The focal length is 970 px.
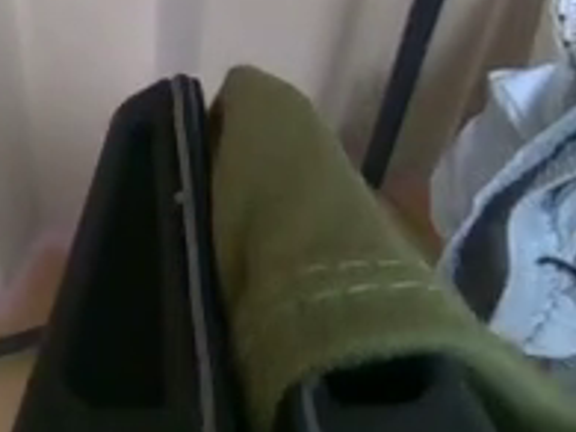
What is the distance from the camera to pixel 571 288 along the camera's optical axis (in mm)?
726

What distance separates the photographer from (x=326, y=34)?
1.029 meters

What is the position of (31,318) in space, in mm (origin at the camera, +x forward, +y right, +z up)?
(1086, -295, -116)

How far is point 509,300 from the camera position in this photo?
730 mm

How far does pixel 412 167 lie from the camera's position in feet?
4.067

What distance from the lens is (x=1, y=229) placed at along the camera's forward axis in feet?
3.348

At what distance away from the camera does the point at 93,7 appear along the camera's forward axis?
852 mm

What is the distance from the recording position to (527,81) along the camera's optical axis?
746mm

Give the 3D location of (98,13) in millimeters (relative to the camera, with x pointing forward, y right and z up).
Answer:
(858, -172, 186)

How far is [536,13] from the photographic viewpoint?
1082 mm

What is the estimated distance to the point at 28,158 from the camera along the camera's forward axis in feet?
3.294

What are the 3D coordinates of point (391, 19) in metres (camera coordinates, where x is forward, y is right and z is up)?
(1.038, 0.107, 0.210)
